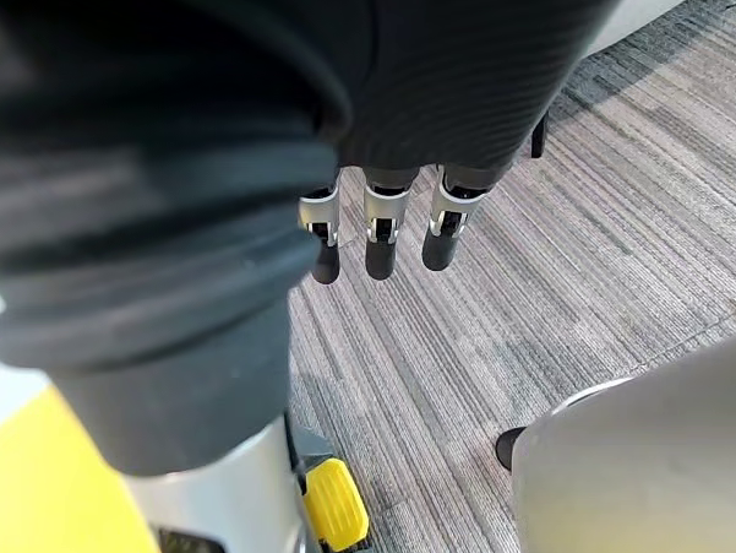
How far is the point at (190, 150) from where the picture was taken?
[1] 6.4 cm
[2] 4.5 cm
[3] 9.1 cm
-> 2
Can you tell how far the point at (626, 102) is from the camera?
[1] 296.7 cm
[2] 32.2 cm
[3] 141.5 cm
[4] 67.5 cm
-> 4
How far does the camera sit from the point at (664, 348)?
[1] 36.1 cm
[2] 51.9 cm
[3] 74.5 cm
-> 2
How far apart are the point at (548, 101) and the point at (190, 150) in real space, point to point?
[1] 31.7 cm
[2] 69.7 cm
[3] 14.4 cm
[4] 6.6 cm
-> 4
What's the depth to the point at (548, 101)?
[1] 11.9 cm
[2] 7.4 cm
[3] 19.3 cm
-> 2
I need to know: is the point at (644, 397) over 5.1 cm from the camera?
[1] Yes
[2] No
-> 1
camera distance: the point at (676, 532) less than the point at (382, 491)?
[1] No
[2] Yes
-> 2
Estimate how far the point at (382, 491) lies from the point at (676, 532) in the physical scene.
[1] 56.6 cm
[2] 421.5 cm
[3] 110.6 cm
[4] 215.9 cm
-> 1
